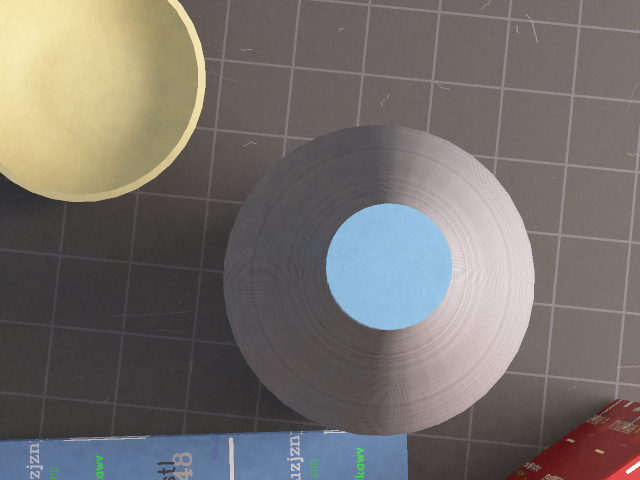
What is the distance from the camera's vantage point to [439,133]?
72.8 cm

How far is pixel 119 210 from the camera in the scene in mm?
727

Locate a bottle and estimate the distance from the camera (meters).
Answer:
[378, 280], 0.413 meters

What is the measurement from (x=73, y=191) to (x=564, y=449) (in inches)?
8.70

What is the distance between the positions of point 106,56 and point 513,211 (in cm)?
28.5

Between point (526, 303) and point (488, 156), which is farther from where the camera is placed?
point (488, 156)

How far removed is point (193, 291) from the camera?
0.72 meters

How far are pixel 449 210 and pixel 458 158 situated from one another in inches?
1.40

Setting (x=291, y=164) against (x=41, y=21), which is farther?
(x=41, y=21)

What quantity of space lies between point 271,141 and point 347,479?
14.3cm

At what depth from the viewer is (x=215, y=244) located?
72.6 cm

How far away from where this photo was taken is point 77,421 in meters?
0.72

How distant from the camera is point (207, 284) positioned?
725 millimetres

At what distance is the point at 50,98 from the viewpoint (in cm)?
72.6

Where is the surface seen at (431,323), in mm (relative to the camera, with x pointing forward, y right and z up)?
(442, 28, -21)

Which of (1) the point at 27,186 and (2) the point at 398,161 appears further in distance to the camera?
(1) the point at 27,186

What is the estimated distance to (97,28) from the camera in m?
0.73

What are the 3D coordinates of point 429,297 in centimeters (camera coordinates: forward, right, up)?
(41.3, 2.6, -1.4)
